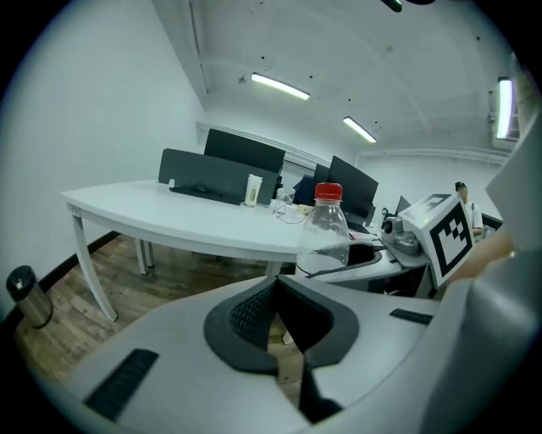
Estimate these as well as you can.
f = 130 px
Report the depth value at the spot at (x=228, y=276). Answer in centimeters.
Looks like 113 centimetres.
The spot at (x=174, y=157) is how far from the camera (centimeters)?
That's 68 centimetres.
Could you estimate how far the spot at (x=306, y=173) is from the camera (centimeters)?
About 420 centimetres.
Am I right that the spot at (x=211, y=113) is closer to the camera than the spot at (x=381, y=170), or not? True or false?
True.
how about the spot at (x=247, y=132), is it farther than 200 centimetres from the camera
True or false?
True.
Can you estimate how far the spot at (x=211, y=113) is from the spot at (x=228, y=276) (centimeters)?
Looks like 384 centimetres.
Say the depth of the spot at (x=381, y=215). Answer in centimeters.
Roughly 302 centimetres.
